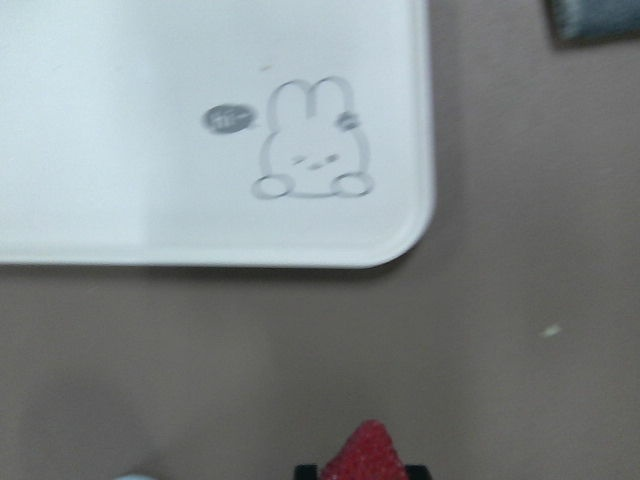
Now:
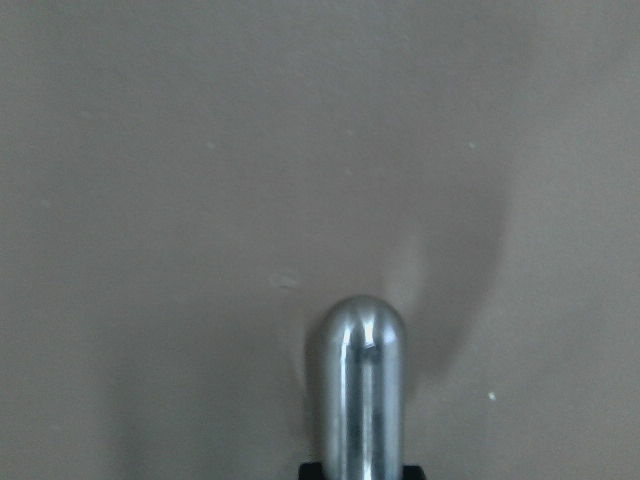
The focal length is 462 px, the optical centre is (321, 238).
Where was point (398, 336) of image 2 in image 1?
out of view
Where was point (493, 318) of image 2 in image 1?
out of view
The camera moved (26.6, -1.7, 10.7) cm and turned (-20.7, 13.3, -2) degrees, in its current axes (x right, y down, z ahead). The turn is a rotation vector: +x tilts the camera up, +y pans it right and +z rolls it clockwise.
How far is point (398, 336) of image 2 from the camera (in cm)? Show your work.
In image 1: out of view, so can't triangulate
Estimated depth ≈ 14.1 cm
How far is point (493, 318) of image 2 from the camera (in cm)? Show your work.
In image 1: out of view, so can't triangulate
Estimated depth ≈ 15.1 cm
